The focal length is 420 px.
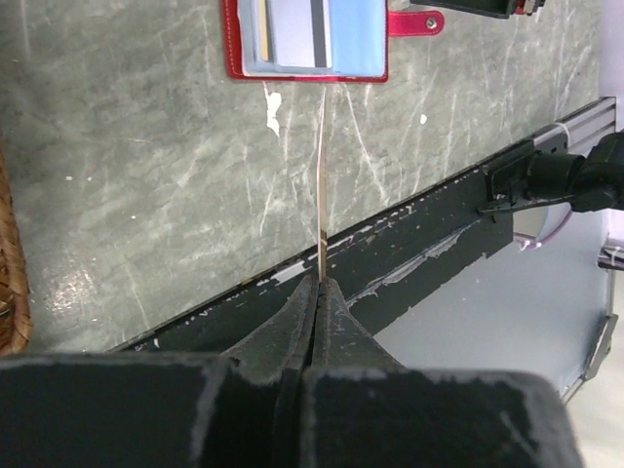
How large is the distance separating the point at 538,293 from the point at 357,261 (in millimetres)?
407

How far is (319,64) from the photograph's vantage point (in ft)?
1.092

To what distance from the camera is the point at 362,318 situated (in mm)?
426

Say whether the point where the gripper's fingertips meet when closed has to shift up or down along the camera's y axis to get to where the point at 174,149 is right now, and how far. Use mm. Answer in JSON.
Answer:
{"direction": "up", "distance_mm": 77}

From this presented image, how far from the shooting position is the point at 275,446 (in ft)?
0.189

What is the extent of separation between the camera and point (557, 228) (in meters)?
0.647

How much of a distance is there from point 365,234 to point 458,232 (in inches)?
5.79

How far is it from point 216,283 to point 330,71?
0.639 ft

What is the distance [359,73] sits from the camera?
365 millimetres

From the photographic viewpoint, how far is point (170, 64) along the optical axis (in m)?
0.288

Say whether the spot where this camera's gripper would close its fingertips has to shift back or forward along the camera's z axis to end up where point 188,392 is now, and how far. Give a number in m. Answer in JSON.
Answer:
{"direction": "back", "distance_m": 0.116}

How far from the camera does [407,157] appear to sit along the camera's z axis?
16.93 inches

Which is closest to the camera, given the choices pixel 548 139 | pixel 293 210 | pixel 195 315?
pixel 195 315

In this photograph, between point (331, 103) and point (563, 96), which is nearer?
point (331, 103)

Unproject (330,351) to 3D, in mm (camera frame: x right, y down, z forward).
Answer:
(4, 23, 81)

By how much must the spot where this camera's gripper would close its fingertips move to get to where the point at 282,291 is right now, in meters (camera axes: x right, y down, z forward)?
(-0.029, 0.032, 0.223)

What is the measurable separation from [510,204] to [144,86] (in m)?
0.444

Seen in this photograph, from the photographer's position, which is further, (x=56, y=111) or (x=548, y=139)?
(x=548, y=139)

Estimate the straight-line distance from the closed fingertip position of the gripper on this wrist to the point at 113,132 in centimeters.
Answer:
20.1

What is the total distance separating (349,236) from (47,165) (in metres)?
0.246

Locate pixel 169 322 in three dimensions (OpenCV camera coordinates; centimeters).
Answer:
(-10.6, 6.6, 32.2)

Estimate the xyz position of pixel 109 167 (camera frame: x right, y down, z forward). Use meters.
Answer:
(-0.130, -0.043, 0.279)

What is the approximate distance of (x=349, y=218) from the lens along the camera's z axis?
0.401 metres

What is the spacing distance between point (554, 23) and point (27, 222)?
633 mm

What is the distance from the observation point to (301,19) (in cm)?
31.5

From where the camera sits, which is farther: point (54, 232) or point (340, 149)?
point (340, 149)

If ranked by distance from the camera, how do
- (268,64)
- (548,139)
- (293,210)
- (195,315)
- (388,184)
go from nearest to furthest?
(268,64) → (195,315) → (293,210) → (388,184) → (548,139)
